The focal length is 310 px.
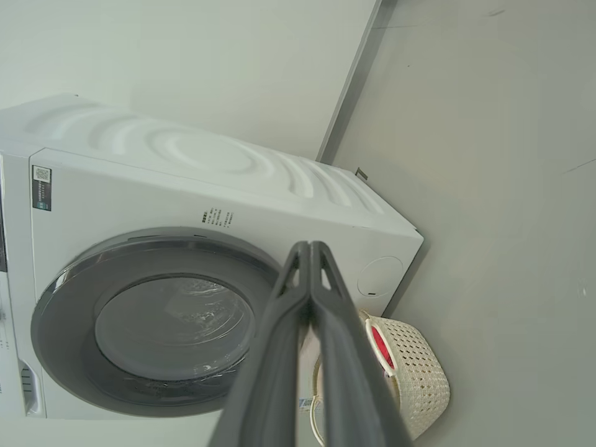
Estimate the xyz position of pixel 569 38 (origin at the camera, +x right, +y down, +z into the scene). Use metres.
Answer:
(0.440, -0.302, 0.488)

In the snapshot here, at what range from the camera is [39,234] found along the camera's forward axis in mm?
442

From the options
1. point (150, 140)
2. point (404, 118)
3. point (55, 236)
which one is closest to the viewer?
point (55, 236)

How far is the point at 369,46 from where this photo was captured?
1104 mm

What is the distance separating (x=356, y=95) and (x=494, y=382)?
1053 mm

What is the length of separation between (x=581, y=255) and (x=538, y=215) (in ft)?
0.295

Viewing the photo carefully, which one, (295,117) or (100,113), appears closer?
(100,113)

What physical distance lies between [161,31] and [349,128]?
0.689 meters

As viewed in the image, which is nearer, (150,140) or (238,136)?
(150,140)

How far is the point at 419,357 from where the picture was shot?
56.8 cm

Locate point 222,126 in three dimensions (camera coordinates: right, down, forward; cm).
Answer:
(-25.4, -32.4, 104.0)

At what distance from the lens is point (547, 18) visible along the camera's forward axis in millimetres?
533

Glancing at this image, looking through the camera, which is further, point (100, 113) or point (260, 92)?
point (260, 92)

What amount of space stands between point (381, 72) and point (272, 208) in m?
0.799

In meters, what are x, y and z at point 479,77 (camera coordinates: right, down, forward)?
(0.385, -0.309, 0.657)

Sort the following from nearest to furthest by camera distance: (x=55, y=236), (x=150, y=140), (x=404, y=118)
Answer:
(x=55, y=236) < (x=150, y=140) < (x=404, y=118)

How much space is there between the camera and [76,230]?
455mm

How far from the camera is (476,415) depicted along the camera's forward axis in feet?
1.564

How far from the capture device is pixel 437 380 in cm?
54.3

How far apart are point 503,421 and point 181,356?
0.639 m

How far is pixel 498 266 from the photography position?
1.696ft

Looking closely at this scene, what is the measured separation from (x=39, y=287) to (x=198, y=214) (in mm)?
284

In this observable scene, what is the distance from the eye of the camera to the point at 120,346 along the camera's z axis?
594mm
